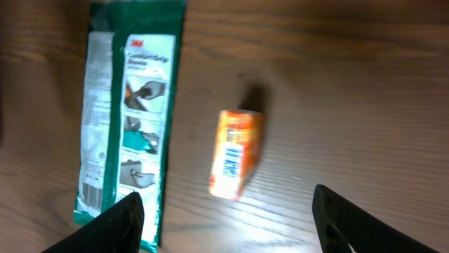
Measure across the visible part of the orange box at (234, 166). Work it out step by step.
Real span ≈ 7.5 cm
Edge pixels: (230, 199), (243, 110)
Span in pixels = sqrt((243 - 230)^2 + (199 - 110)^2) = 90 px
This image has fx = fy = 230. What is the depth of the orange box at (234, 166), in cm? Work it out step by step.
Depth = focal length * real span / span in pixels = 230 * 7.5 / 90 = 19.2 cm
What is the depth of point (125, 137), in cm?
27.2
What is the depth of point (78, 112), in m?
0.31
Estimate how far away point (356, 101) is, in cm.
19.9
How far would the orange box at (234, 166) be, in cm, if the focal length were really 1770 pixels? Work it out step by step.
Depth = focal length * real span / span in pixels = 1770 * 7.5 / 90 = 147.5 cm
